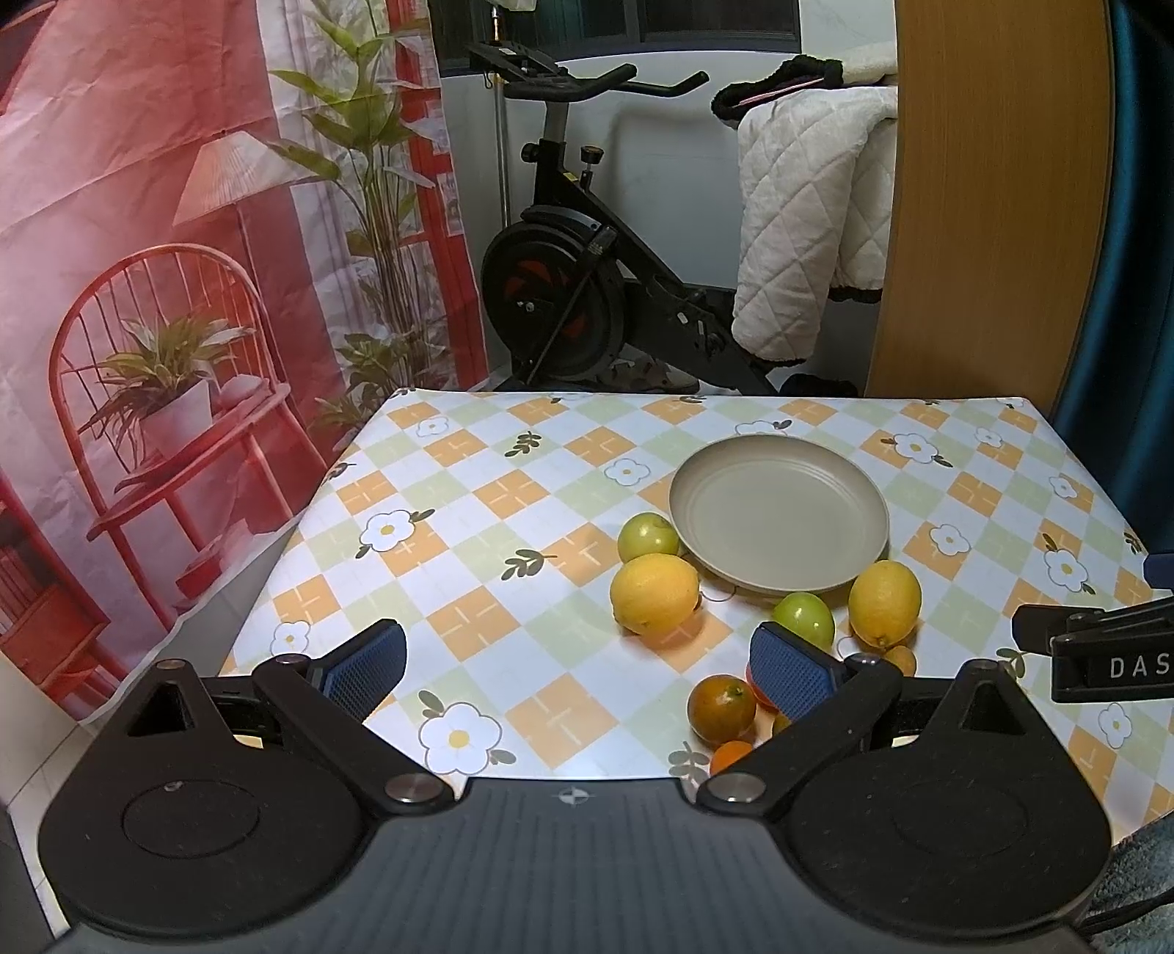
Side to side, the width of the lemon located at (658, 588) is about 2.5 inches.
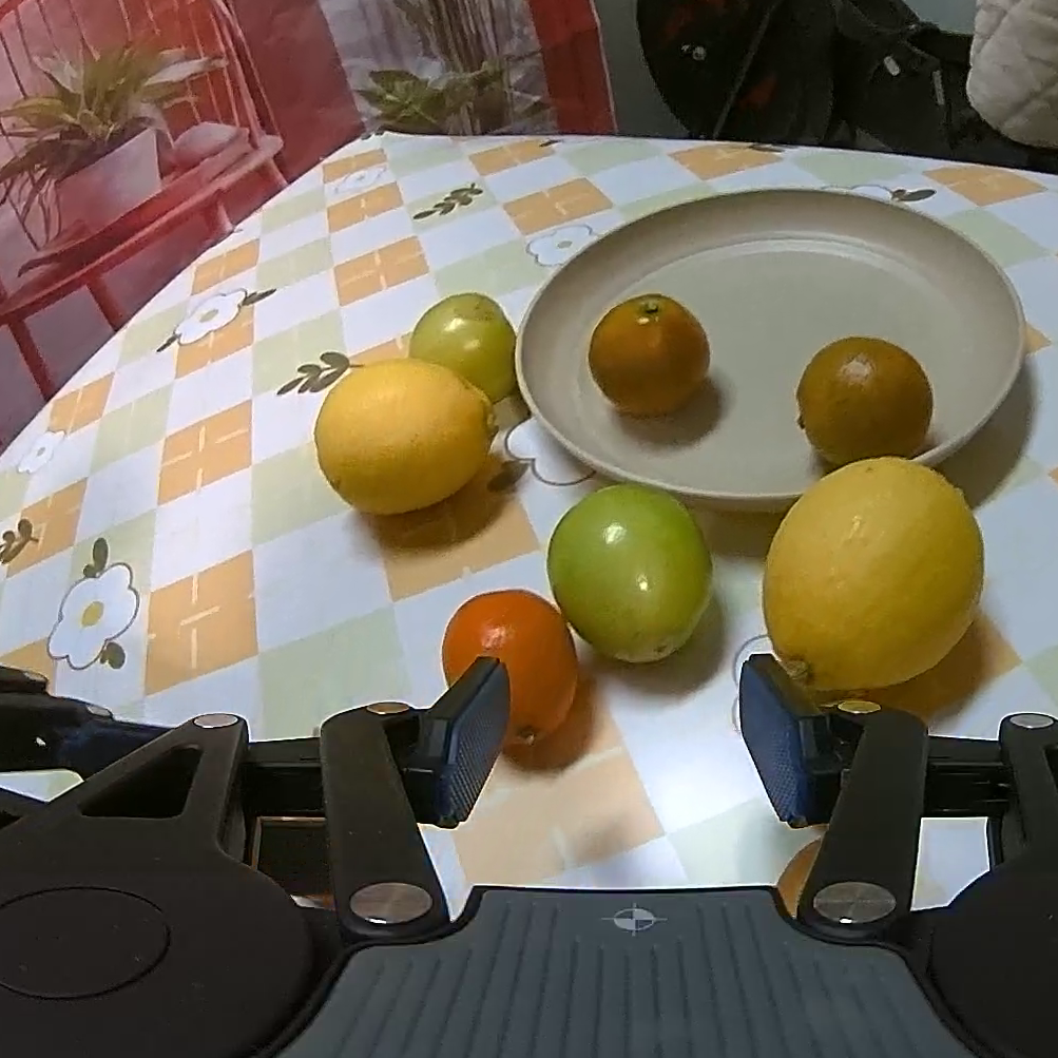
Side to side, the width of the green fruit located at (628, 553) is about 1.8 inches.
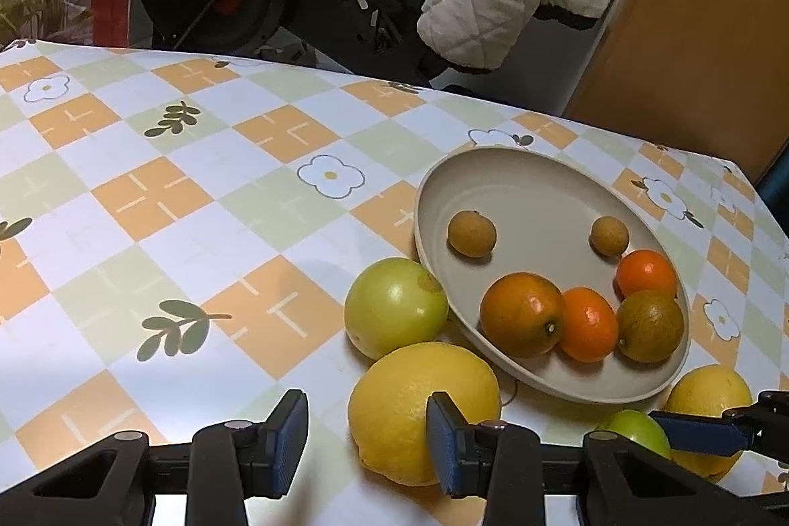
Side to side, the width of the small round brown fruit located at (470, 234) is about 1.1 inches.
